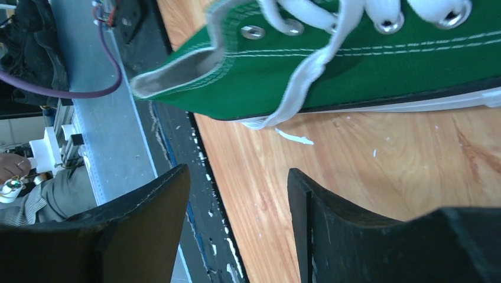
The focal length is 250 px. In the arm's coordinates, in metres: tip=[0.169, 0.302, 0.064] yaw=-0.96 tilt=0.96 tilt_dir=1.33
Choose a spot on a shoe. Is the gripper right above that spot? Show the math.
Shoe: pixel (378, 65)
Going straight down, the gripper lands at: (289, 153)
Error right in the image ≈ 0.068 m
Error up in the image ≈ 0.056 m
Image right, in the arm's axes = (cos(yaw), sin(yaw)) = (cos(-0.96), sin(-0.96)) = (0.574, -0.819)
Image up, in the arm's axes = (-sin(yaw), cos(yaw)) = (0.819, 0.574)
Move = error right × image right + error up × image up = 0.068 × (0.574, -0.819) + 0.056 × (0.819, 0.574) = (0.085, -0.024) m
Target = tip + move = (0.169, 0.302) + (0.085, -0.024) = (0.254, 0.278) m
Distance to move = √(0.085² + (-0.024)²) = 0.088 m
Lined up (within 0.02 m)? 0.088 ≥ 0.02, so no
